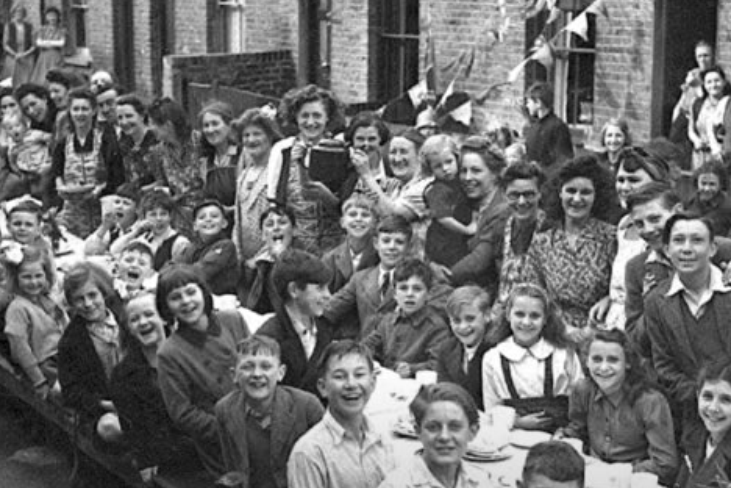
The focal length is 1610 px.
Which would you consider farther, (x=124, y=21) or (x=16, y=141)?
(x=124, y=21)

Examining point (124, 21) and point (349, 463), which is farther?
point (124, 21)

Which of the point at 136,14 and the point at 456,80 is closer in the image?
the point at 456,80

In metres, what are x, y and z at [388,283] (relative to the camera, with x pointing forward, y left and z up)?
(8.84, -0.12, -0.22)

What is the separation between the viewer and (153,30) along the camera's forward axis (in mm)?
23908

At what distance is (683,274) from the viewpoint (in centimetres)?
720

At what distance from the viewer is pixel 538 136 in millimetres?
13459

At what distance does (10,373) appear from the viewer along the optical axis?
32.9 feet

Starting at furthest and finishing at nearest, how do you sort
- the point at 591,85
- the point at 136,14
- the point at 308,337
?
the point at 136,14, the point at 591,85, the point at 308,337

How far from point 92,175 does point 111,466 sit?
17.2 ft

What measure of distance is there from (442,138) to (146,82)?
1508 centimetres

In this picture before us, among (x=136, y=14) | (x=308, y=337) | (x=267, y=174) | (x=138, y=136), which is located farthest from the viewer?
(x=136, y=14)

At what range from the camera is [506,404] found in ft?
24.7

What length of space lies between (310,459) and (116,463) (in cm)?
245

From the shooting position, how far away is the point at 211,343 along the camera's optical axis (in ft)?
25.5

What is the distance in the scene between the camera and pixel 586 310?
8.20 meters

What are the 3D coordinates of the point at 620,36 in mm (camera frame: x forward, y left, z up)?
(14507, -2287, 1854)

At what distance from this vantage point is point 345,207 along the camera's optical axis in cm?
957

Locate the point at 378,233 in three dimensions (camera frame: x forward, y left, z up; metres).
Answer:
(8.93, -0.07, 0.06)

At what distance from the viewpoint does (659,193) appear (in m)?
7.97

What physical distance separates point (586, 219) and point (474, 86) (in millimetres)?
8541

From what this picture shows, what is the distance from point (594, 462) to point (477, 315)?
1328mm

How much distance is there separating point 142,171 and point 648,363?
6128 millimetres
